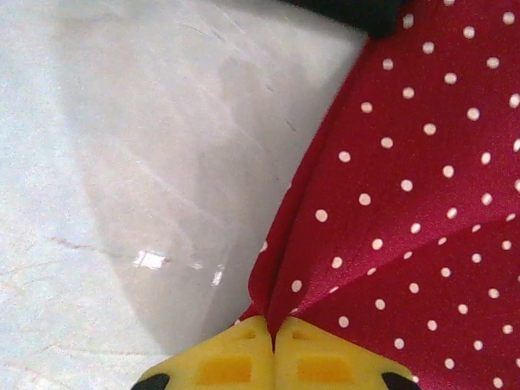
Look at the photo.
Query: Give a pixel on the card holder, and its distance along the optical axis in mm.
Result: I'd need a view that shows the card holder, and this one doesn't.
